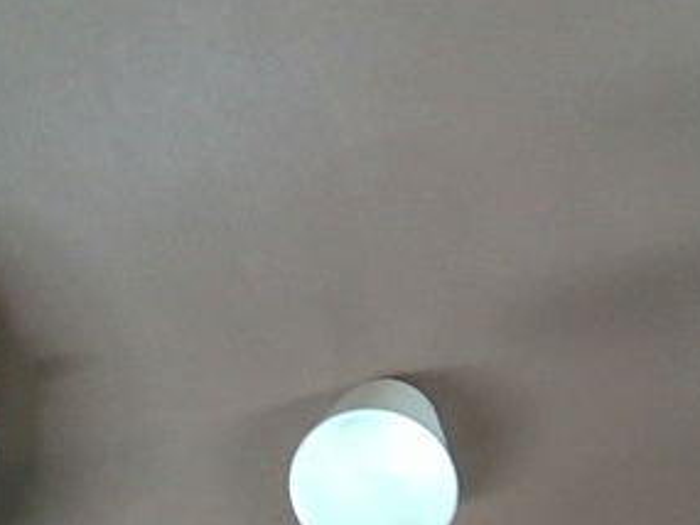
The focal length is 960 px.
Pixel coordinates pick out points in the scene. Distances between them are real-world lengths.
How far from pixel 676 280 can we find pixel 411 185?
0.147m

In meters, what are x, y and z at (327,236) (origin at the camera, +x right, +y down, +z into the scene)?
(-0.011, -0.013, 0.502)

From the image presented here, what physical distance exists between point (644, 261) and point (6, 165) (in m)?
0.336

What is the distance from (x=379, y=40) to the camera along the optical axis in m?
0.481

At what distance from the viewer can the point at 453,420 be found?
512 millimetres

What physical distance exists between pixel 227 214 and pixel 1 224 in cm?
12.1

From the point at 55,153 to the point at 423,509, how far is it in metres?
0.263

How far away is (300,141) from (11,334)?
7.56 inches

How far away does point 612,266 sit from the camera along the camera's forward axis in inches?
19.20

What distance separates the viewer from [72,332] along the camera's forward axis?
52.6 centimetres

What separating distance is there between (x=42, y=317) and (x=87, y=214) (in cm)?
6.3

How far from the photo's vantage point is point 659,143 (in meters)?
0.474

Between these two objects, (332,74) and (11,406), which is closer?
(332,74)

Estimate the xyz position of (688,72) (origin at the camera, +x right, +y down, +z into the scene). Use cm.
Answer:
(16.9, -9.5, 46.7)

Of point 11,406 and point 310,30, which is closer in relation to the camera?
point 310,30

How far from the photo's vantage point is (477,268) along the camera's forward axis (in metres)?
0.496

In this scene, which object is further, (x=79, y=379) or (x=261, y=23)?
(x=79, y=379)

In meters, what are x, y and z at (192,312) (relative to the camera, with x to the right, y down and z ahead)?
(-0.083, 0.027, 0.517)

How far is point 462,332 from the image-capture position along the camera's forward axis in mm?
503

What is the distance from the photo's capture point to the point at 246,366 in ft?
1.704

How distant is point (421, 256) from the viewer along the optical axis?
1.633 ft
